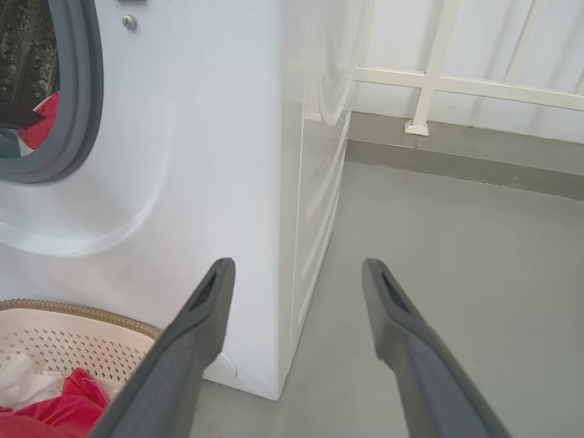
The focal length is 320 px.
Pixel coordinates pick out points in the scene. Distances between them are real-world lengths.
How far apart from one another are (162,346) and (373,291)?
2.40 inches

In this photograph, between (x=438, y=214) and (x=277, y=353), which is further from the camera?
(x=438, y=214)

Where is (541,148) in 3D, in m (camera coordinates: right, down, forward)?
(0.775, -0.220, 1.012)

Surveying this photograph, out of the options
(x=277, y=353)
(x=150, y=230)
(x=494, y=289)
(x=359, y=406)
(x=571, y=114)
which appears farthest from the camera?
(x=571, y=114)

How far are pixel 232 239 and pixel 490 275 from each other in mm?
629

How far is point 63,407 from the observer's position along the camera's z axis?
379mm

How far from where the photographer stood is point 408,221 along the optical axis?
810 millimetres

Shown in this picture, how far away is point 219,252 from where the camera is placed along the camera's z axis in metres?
0.27

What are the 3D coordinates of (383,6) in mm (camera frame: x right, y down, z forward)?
(267, -621, 977)

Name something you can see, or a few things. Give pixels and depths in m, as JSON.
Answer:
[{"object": "white railing", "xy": [524, 94], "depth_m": 0.940}]

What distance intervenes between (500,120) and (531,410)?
3.133ft

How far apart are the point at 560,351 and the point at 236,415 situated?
55.2 cm

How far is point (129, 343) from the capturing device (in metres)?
0.39

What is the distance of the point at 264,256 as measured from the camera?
26.0cm

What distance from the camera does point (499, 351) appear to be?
0.52m

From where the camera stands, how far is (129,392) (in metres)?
0.06

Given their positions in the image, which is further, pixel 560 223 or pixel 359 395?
pixel 560 223

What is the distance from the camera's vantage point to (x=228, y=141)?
0.21m
